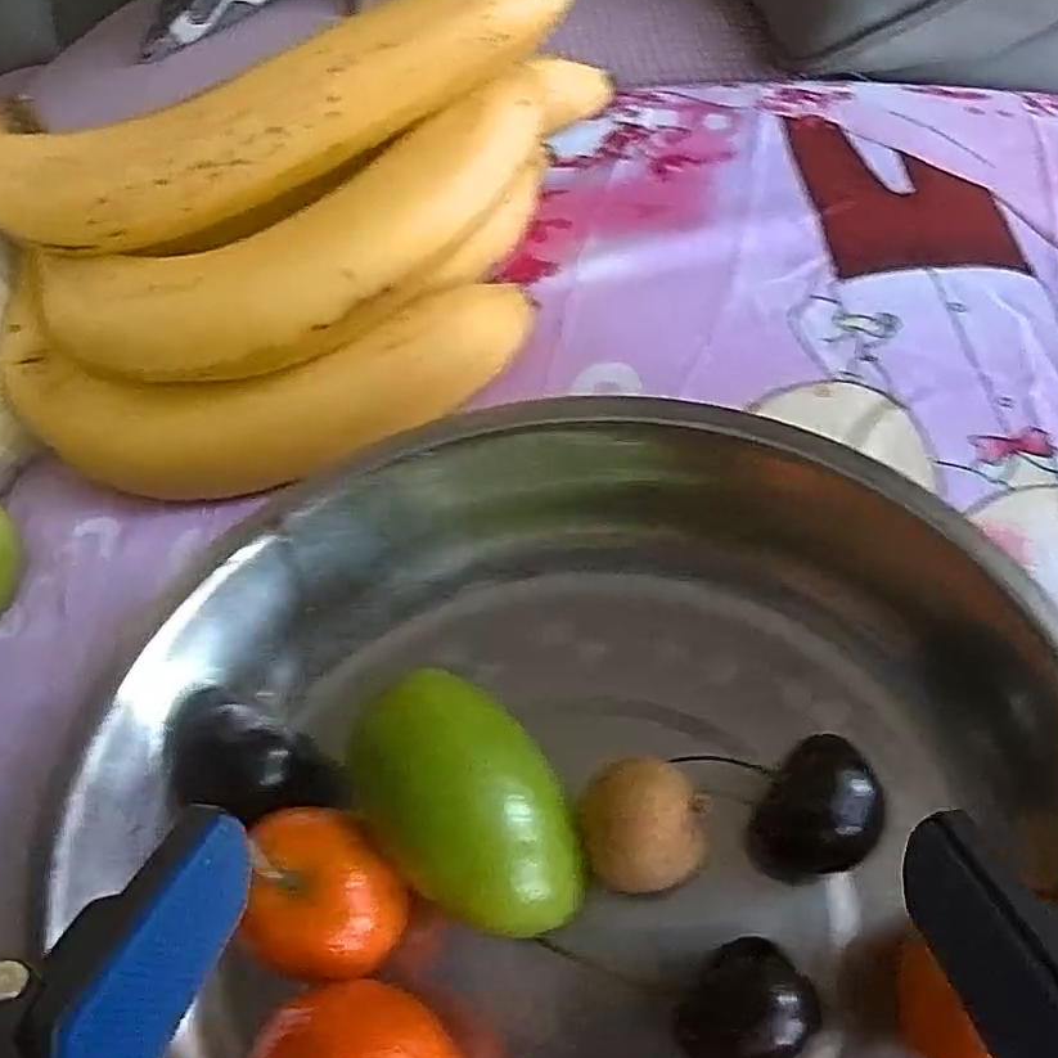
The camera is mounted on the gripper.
Between the small brown fruit seen at (636,820) and the green fruit seen at (459,797), the tinier object in reality is the small brown fruit.
In this picture, the small brown fruit seen at (636,820) is positioned, with respect to the green fruit seen at (459,797), to the right.
The metal plate seen at (652,576), when compared with the green fruit seen at (459,797) in the photo, sits on the right.
